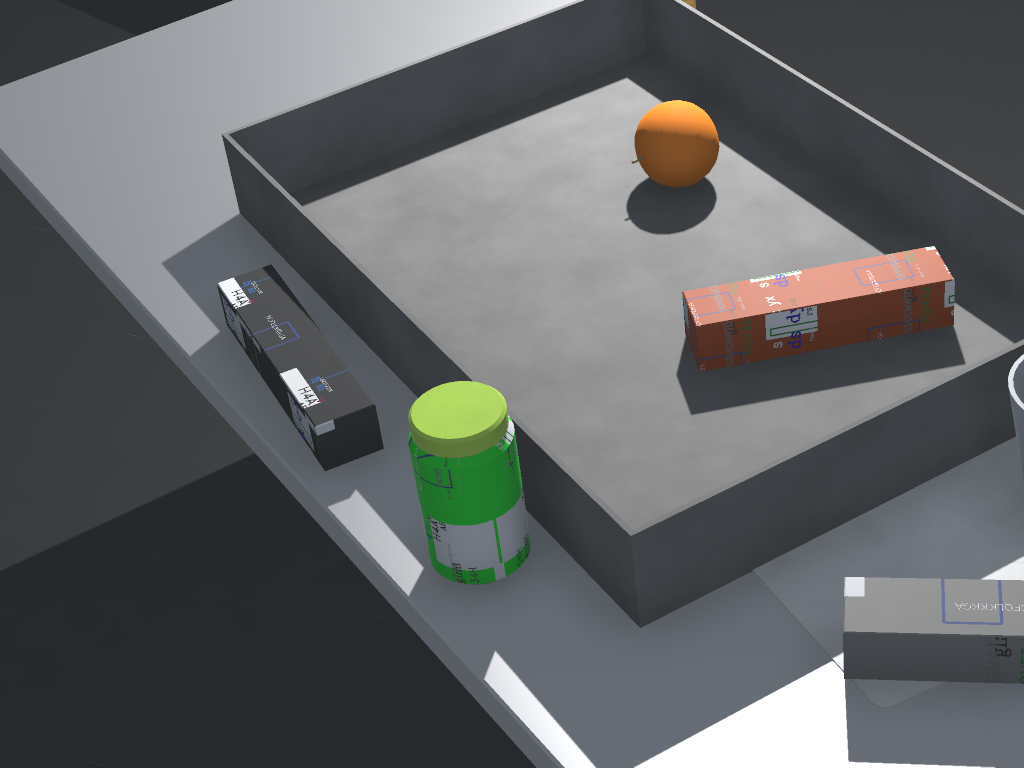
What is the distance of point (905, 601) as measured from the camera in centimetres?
116.9

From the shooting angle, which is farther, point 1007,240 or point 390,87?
point 390,87

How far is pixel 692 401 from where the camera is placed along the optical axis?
139.6 cm

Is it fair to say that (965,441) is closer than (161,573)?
Yes

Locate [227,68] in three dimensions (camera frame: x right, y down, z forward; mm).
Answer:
(-261, -290, 1867)

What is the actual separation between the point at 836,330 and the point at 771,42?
5.646 feet

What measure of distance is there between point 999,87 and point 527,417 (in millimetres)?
1689

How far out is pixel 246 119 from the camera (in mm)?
1787

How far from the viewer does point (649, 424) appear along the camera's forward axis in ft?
4.531

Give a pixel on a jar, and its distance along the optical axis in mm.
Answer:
[468,482], 1220 mm

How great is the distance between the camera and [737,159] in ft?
5.371

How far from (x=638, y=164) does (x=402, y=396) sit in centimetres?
33.1

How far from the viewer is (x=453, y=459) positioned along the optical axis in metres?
1.214

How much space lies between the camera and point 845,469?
1.258 metres

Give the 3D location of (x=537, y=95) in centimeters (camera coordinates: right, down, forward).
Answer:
(2.2, -24.9, 175.5)

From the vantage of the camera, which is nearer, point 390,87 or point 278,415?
point 278,415

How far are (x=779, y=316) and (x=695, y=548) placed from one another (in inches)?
9.58

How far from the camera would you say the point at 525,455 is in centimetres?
129.0
